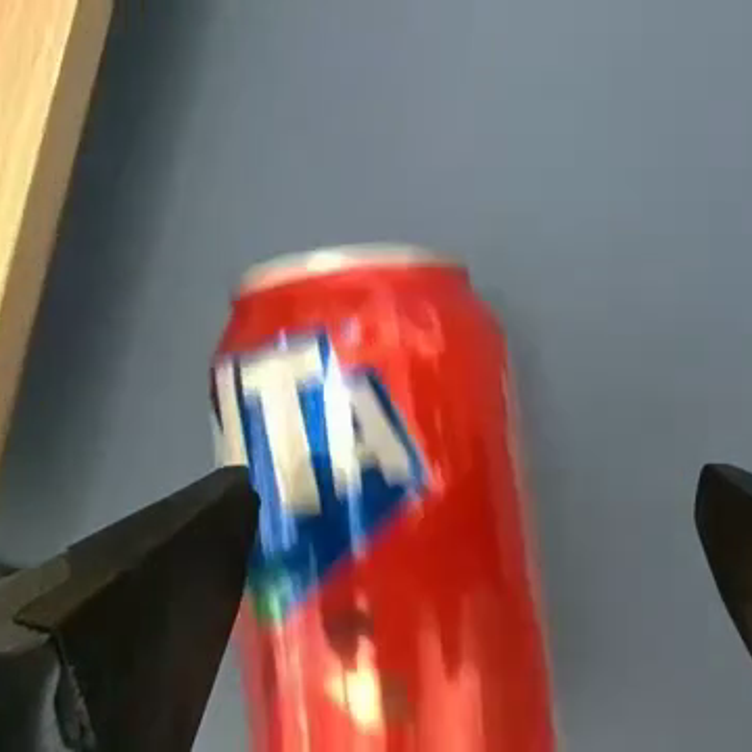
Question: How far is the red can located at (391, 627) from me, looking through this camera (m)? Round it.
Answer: Around 0.11 m.

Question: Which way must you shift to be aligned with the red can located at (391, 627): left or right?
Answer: Left.

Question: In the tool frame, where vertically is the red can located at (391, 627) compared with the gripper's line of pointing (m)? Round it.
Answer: Down 0.02 m.

